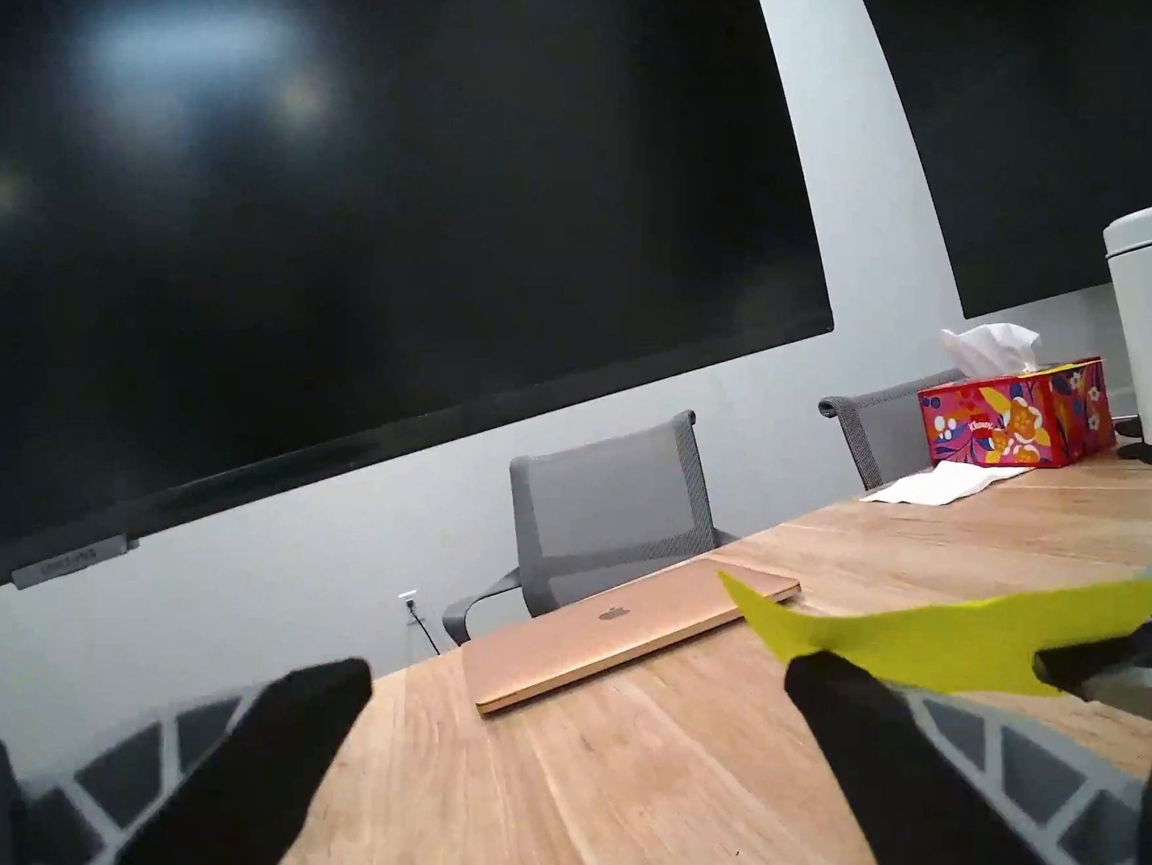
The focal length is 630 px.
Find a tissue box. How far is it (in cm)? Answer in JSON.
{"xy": [1043, 418], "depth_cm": 73.4}
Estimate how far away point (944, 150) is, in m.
1.157
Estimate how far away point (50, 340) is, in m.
0.207
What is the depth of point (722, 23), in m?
0.328
